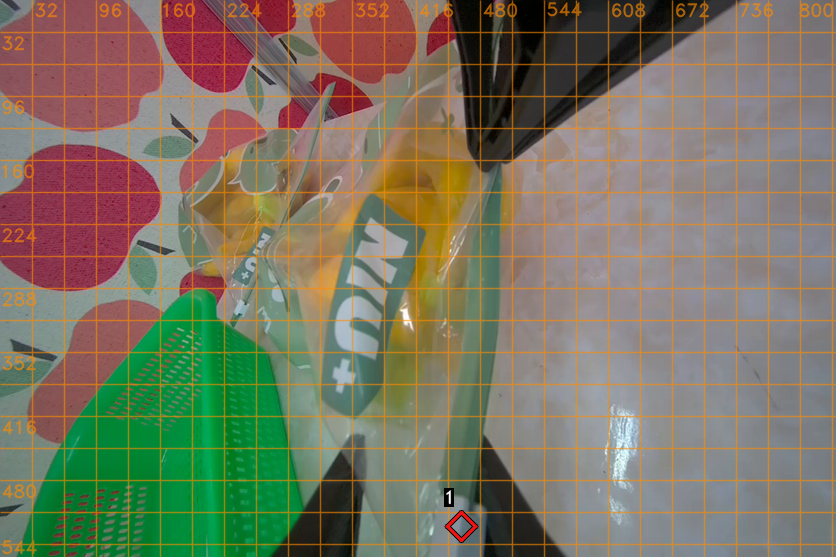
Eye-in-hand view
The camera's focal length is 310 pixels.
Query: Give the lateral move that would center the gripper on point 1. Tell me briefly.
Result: 0.3 in right, roughly.
